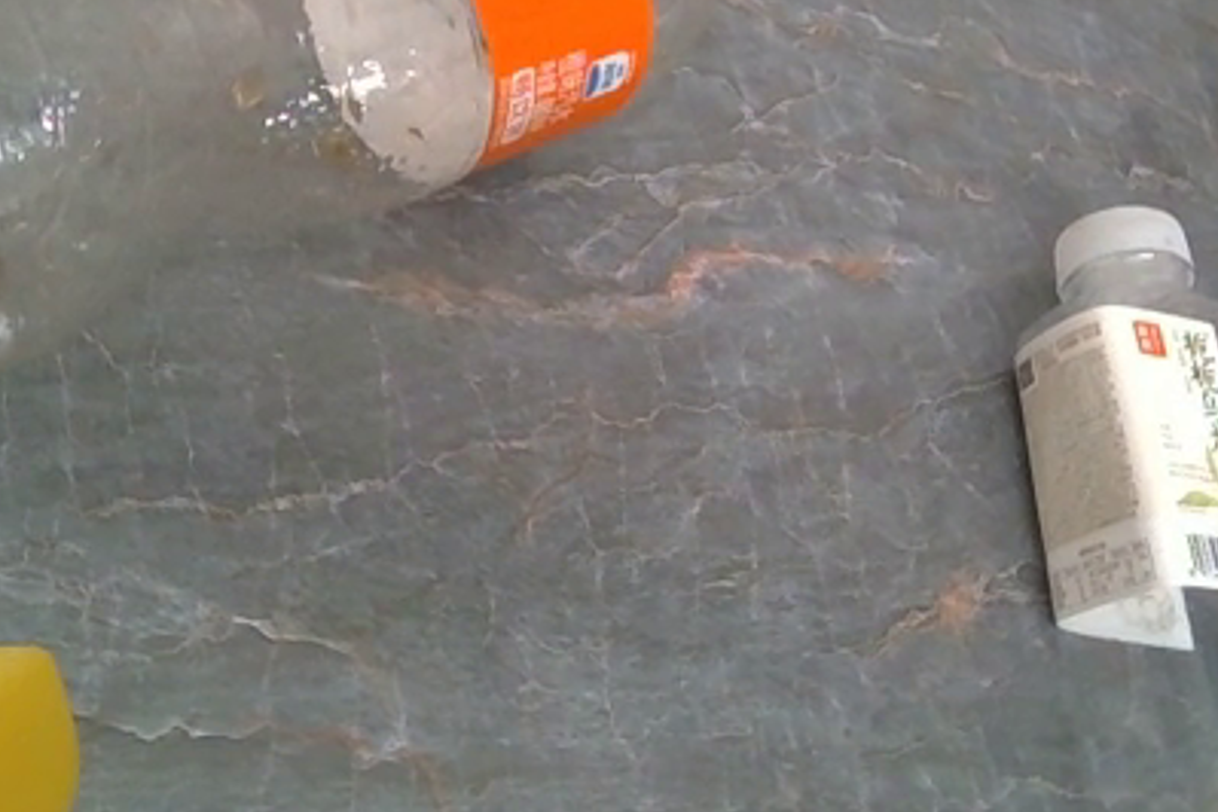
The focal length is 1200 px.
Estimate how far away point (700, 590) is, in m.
0.285
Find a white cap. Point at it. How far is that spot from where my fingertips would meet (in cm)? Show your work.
Where the fingertips would meet: pixel (665, 709), depth ≈ 9.4 cm
White cap: pixel (1124, 230), depth ≈ 36.6 cm
Forward = object depth − fingertip depth = 36.6 − 9.4 = 27.2 cm
Right of the fingertips ≈ 14.4 cm
Down from the fingertips ≈ -4.5 cm
Straight-line distance = √(forward² + right² + down²) = √(27.2² + 14.4² + (-4.5)²) = 31.1 cm
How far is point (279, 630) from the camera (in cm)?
23.7
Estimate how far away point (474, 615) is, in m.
0.257
